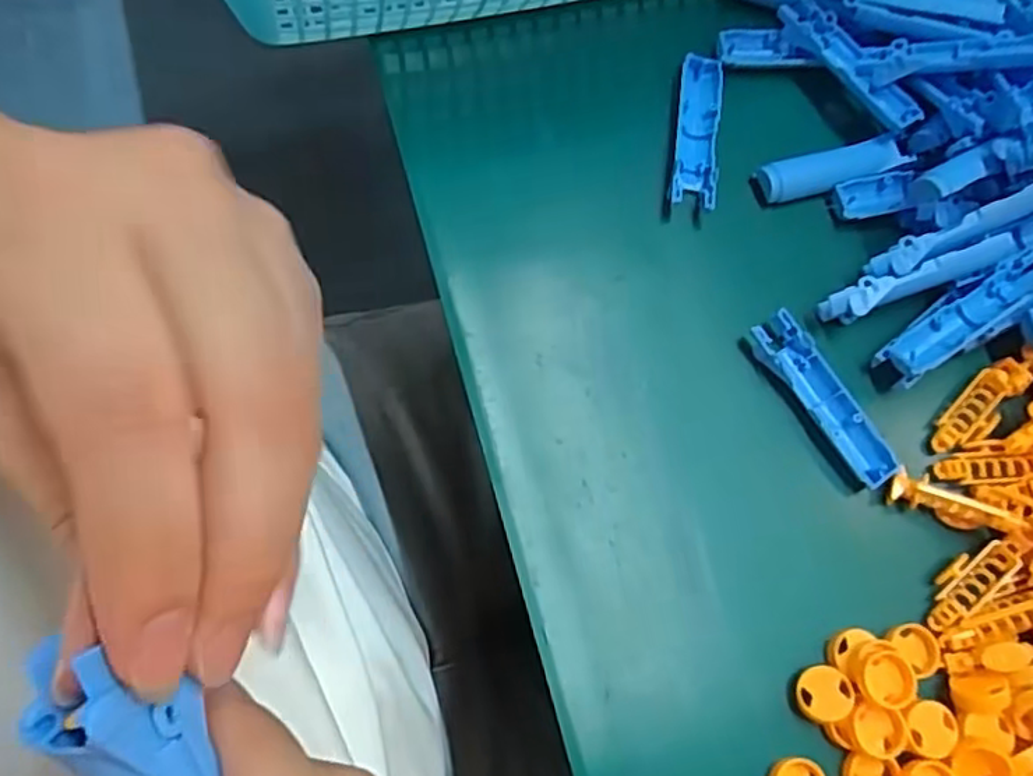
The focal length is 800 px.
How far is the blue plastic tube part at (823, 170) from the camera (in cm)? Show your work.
Endpoints: (761, 194), (910, 157)
Actual size ≈ 6.8 cm
Apparent size = √((910 - 761)² + (194 - 157)²) = 154 px
Depth = focal length · actual size / apparent size = 800 · 6.8 / 154 = 35.3 cm
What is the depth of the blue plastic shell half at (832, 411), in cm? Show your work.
Endpoints: (762, 324), (892, 478)
Actual size ≈ 8.1 cm
Apparent size = √((892 - 762)² + (478 - 324)²) = 202 px
Depth = focal length · actual size / apparent size = 800 · 8.1 / 202 = 32.1 cm
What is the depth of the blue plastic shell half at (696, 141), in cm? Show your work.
Endpoints: (714, 58), (698, 207)
Actual size ≈ 6.6 cm
Apparent size = √((714 - 698)² + (207 - 58)²) = 150 px
Depth = focal length · actual size / apparent size = 800 · 6.6 / 150 = 35.2 cm
